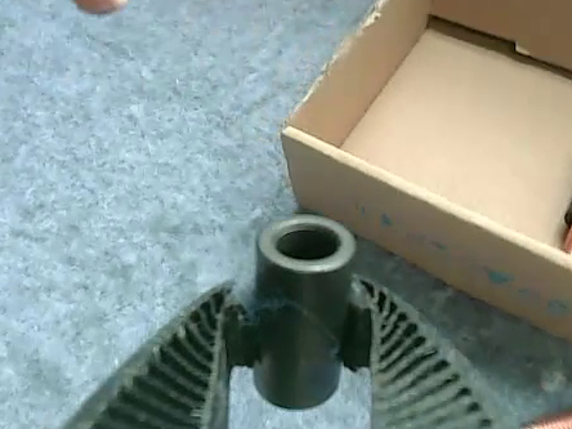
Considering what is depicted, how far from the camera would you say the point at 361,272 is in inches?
9.32

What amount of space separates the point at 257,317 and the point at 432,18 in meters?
0.238

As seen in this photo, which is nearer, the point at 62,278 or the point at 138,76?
the point at 62,278

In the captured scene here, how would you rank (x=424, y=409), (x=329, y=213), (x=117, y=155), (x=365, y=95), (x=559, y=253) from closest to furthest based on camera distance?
(x=424, y=409)
(x=559, y=253)
(x=329, y=213)
(x=365, y=95)
(x=117, y=155)

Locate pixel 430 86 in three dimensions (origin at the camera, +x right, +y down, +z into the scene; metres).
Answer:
(0.071, -0.063, 0.279)

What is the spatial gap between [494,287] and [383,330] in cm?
11.7

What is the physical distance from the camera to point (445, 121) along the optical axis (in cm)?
26.8

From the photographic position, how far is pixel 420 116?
27.1 centimetres

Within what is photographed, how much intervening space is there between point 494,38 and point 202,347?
248mm

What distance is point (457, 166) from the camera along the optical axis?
0.835 feet

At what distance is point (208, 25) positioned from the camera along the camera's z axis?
0.327 meters

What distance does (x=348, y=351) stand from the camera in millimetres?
120

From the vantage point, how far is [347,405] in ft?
0.698

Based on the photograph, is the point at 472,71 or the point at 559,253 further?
the point at 472,71

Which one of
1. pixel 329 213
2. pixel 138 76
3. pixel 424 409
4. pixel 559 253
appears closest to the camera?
pixel 424 409

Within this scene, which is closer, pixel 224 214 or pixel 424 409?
pixel 424 409

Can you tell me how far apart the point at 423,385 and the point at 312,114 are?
15.3 cm

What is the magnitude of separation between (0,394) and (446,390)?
19.8 centimetres

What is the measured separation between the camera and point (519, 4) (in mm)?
266

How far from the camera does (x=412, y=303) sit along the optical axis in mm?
227

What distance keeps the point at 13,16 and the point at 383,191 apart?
0.887ft

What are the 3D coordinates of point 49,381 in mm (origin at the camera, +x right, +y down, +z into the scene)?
(-89, 63, 234)

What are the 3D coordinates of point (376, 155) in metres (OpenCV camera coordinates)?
(0.042, -0.027, 0.264)
